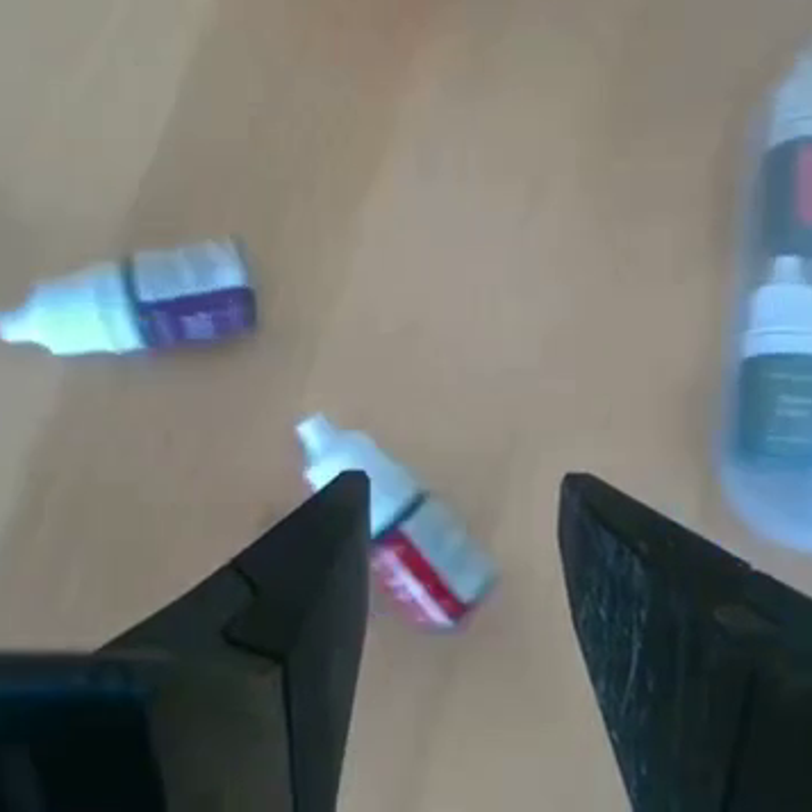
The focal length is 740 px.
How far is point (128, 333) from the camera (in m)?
0.137
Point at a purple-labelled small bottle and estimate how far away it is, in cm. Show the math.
Location: (169, 299)
Edges: (117, 262), (131, 352)
Span in the image = √((131 - 117)² + (352 - 262)²) = 91 px
True span ≈ 1.7 cm
Distance from the camera = focal length · true span / span in the image = 740 · 1.7 / 91 = 13.8 cm
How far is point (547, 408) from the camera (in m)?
0.167
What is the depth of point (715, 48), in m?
0.191
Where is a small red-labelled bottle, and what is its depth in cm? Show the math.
Location: (426, 558)
Edges: (307, 420), (469, 614)
Span in the image = √((469 - 307)² + (614 - 420)²) = 253 px
True span ≈ 4.9 cm
Distance from the camera = focal length · true span / span in the image = 740 · 4.9 / 253 = 14.3 cm
